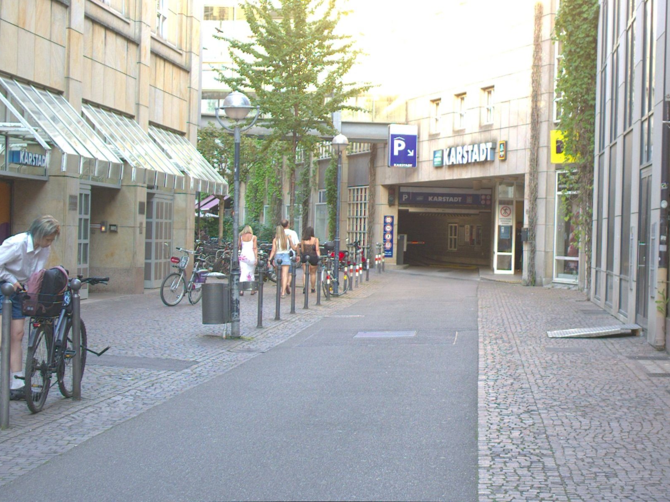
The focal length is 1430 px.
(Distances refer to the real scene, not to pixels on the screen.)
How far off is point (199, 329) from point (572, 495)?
45.7 feet

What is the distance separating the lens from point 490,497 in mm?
8295

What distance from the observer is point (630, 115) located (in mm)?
25167

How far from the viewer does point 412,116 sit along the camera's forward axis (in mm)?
53054

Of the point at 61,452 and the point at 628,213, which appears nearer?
the point at 61,452

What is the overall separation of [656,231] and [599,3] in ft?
39.0

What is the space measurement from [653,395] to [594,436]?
2.91 meters

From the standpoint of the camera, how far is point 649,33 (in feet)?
71.4

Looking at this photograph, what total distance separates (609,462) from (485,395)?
380 cm

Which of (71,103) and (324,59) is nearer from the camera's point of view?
(71,103)

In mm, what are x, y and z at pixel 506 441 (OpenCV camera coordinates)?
(1244, 1382, 10463)

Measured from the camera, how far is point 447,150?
49.6m

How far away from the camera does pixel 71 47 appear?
25611mm

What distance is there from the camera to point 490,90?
150 feet

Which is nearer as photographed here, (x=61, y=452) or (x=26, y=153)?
(x=61, y=452)

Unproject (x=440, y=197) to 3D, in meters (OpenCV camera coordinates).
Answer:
(4.07, -2.07, 55.47)

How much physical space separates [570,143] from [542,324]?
12497 mm

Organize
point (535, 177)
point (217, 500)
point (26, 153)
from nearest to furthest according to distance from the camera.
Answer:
point (217, 500) → point (26, 153) → point (535, 177)

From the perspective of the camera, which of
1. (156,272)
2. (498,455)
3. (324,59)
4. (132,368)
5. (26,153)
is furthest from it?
(324,59)

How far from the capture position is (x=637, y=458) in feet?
31.7

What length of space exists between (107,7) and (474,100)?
21.7m

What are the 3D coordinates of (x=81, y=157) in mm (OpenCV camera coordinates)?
(-3983, -1467, 22542)

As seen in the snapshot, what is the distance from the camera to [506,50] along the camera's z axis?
44.7 meters
